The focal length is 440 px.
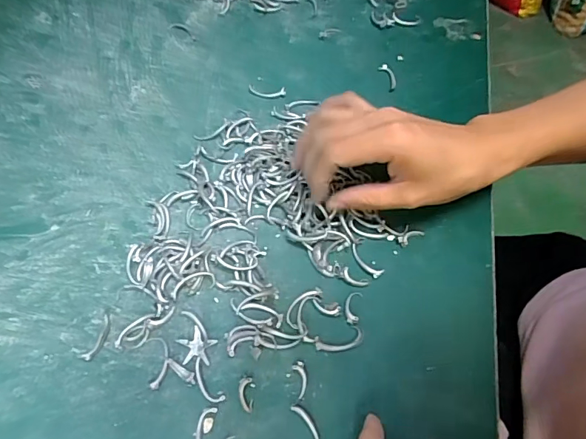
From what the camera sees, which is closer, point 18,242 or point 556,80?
point 18,242

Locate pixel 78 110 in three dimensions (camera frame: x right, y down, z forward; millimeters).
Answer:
(-179, -91, 359)

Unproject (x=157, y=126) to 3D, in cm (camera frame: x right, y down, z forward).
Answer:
(-11.1, -7.7, 35.6)

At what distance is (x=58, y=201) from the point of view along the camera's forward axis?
0.319m

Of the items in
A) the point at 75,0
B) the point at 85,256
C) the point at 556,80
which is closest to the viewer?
the point at 85,256

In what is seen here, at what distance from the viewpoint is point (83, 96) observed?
0.367 meters

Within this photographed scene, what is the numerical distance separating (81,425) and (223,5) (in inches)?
14.94

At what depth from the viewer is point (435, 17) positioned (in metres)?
0.432

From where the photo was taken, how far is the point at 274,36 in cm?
41.4

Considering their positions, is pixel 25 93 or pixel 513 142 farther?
pixel 25 93

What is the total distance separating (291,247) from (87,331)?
143mm

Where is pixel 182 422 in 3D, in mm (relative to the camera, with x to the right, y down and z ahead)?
(-65, 118, 257)

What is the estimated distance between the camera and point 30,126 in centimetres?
34.8

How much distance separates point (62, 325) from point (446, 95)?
35.3 cm

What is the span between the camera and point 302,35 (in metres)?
0.415

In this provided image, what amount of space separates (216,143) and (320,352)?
0.178 metres

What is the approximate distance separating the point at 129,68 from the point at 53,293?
0.684 ft

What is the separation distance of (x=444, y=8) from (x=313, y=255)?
30.6cm

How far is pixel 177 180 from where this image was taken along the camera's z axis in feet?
1.087

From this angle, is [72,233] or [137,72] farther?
[137,72]

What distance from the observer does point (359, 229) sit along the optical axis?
32.0 centimetres

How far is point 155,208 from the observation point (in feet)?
1.037

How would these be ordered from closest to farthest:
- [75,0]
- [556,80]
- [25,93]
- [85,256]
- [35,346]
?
[35,346], [85,256], [25,93], [75,0], [556,80]
